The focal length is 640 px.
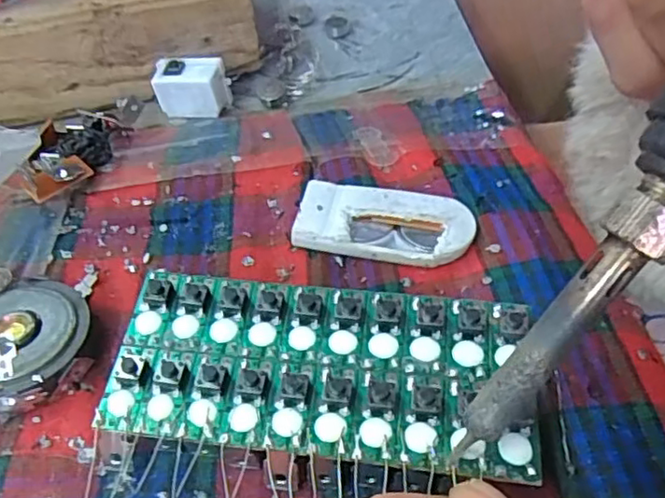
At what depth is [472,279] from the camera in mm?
180

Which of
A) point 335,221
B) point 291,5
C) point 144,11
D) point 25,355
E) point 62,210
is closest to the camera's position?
point 25,355

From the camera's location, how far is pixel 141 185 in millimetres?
215

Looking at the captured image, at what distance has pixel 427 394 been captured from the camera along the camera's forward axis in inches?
5.25

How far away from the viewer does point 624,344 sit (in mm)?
161

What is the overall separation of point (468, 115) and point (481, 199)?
0.172ft

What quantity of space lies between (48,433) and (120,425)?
27mm

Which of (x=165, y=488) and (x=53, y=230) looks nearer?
(x=165, y=488)

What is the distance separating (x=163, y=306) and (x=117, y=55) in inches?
5.11

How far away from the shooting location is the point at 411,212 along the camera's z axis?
190 mm

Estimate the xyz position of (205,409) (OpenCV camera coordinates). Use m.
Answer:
(-0.028, 0.036, 0.137)

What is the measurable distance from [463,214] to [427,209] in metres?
0.011

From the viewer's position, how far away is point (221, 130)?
237 millimetres

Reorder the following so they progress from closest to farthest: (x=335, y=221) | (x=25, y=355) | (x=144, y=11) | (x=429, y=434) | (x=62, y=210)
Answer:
(x=429, y=434), (x=25, y=355), (x=335, y=221), (x=62, y=210), (x=144, y=11)

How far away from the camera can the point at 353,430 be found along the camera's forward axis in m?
0.133

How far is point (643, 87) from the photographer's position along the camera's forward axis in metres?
0.142

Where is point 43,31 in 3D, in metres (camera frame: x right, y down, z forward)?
(-0.103, -0.077, 0.230)

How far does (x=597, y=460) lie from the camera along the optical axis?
0.138 metres

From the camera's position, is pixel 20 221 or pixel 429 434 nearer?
pixel 429 434

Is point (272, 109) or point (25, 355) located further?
point (272, 109)

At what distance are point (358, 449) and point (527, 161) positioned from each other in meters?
0.127

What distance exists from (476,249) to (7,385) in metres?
0.130

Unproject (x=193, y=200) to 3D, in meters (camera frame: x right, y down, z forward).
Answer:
(-0.046, -0.016, 0.210)
